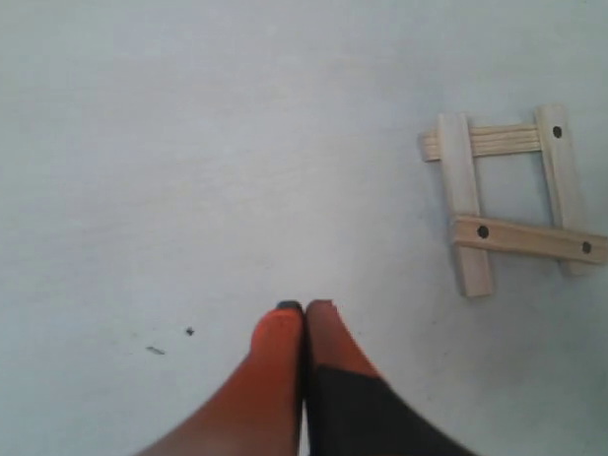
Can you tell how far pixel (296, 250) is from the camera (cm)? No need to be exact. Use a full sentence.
The range from the camera to pixel (296, 250) is 26 cm.
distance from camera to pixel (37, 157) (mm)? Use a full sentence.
The range from the camera to pixel (37, 157) is 232 mm.
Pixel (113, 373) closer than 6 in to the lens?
No
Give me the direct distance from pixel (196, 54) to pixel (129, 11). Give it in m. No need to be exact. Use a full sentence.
The actual distance between pixel (196, 54) and pixel (129, 11) is close to 0.04 m.
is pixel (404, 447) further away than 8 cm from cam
No
